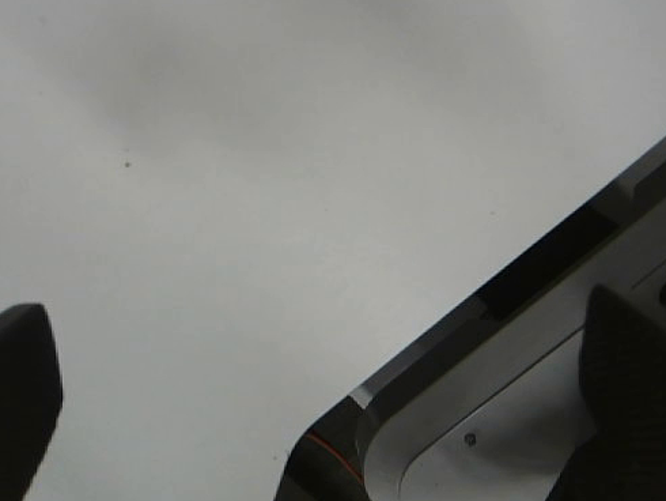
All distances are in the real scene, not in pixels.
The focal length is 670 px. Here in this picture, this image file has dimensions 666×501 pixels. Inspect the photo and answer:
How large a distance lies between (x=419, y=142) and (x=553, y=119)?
0.184 ft

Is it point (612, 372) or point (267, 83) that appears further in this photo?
point (267, 83)

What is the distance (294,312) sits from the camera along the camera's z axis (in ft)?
0.941

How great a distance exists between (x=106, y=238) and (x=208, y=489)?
0.124 meters

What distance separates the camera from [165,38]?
243 mm

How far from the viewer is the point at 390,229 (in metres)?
0.280

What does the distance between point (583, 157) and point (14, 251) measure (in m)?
0.233

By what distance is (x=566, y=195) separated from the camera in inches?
11.22

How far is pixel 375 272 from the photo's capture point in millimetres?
286

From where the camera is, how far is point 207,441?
0.302 metres

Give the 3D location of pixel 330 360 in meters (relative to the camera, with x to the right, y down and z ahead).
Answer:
(-0.001, 0.047, 0.297)

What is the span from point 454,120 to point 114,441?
198mm

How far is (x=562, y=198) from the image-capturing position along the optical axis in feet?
0.935

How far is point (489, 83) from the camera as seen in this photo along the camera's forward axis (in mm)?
265

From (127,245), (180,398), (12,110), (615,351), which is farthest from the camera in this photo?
(180,398)

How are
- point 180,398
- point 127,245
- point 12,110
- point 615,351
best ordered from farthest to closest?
point 180,398 > point 127,245 > point 12,110 > point 615,351

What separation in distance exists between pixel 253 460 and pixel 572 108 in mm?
204

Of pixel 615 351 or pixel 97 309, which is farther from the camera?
pixel 97 309

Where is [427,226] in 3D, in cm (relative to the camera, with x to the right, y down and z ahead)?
(4.0, -1.0, 28.2)

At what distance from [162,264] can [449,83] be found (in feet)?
0.447

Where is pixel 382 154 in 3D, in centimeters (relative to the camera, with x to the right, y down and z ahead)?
(2.0, -3.9, 26.9)

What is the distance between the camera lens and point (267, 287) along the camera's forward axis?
0.925 ft

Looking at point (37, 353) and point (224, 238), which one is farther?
point (224, 238)
